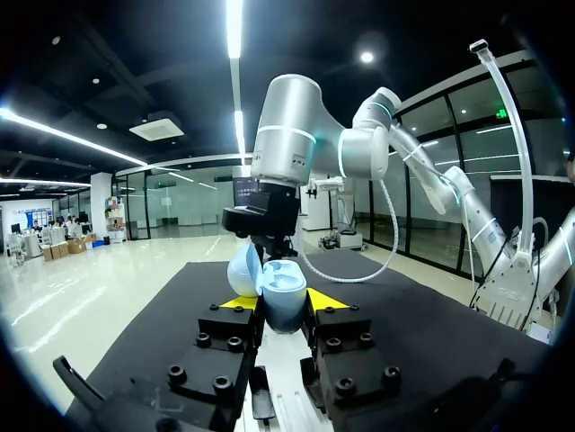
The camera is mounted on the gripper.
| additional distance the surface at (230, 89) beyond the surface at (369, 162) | 196.5 cm |
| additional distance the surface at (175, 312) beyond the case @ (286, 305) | 22.5 cm |
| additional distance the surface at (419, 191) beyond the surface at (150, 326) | 213.8 cm |
